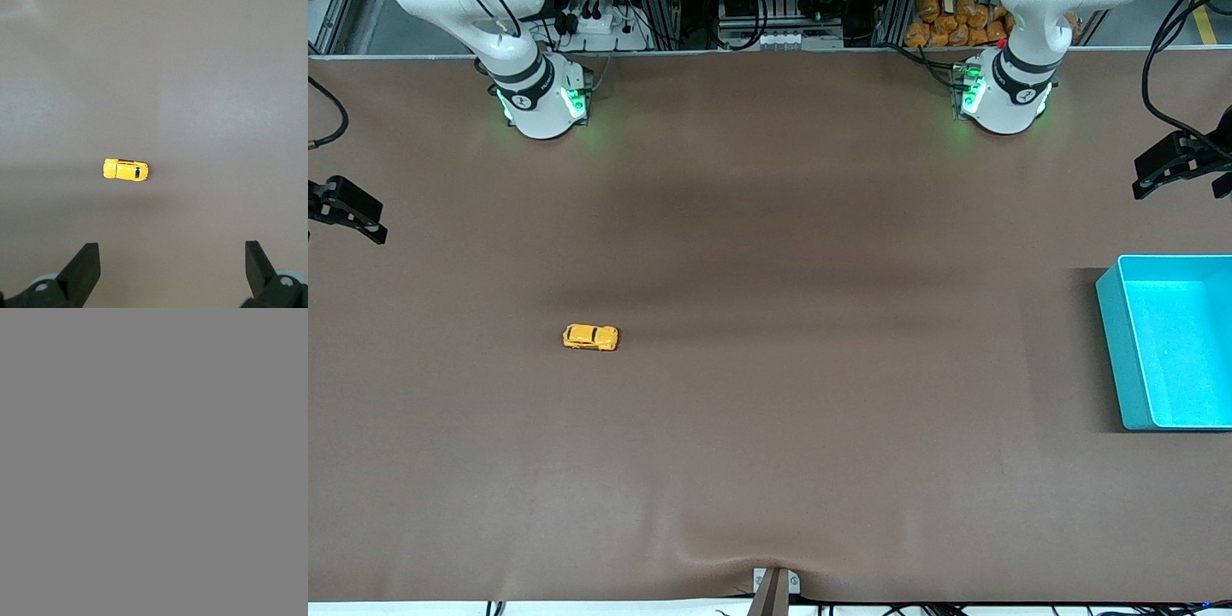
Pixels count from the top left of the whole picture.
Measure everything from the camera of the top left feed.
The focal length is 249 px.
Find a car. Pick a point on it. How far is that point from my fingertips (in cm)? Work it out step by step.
Where the fingertips would meet: at (173, 245), depth ≈ 16.4 cm
Car: at (126, 171), depth ≈ 56.9 cm
Forward = object depth − fingertip depth = 56.9 − 16.4 = 40.5 cm
Right of the fingertips ≈ -13.3 cm
Down from the fingertips ≈ -2.3 cm
Straight-line distance = √(forward² + right² + down²) = √(40.5² + (-13.3)² + (-2.3)²) = 42.7 cm
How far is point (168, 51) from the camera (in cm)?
57.4
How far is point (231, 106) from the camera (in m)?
0.585
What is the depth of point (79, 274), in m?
0.121
